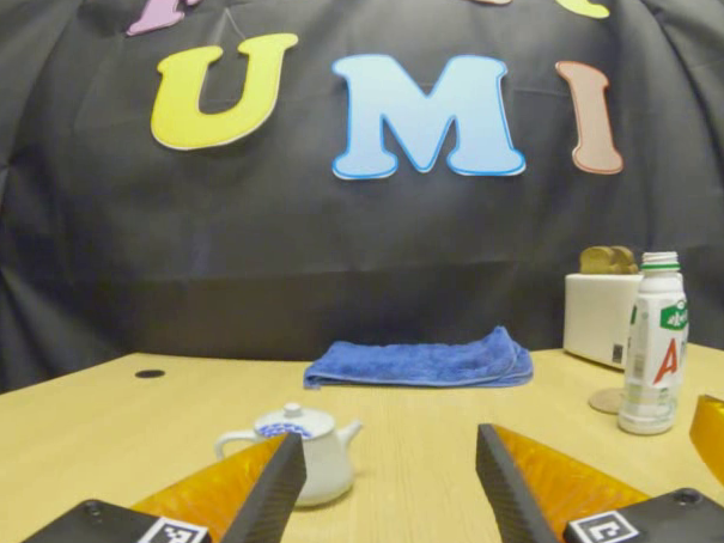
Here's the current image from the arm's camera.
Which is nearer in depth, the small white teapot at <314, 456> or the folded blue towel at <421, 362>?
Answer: It's the small white teapot.
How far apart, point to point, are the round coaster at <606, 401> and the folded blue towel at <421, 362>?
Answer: Close to 29.9 cm.
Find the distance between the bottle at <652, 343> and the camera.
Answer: The camera is 28.3 cm from the bottle at <652, 343>.
